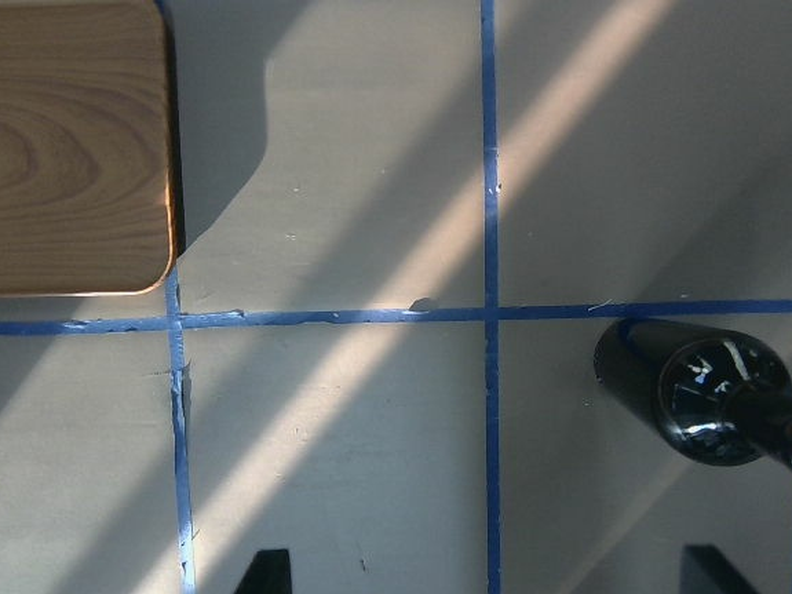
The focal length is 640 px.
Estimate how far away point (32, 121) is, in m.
0.466
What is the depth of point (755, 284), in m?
0.480
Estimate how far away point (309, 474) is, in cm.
49.4
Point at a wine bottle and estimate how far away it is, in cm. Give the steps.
Position in the image: (711, 386)
Edges: (721, 465), (745, 336)
Size in the image = sqrt((745 - 721)^2 + (465 - 336)^2) = 131 px
Real size ≈ 6.8 cm
Distance from the camera = focal length * real size / size in the image = 640 * 6.8 / 131 = 33.2 cm
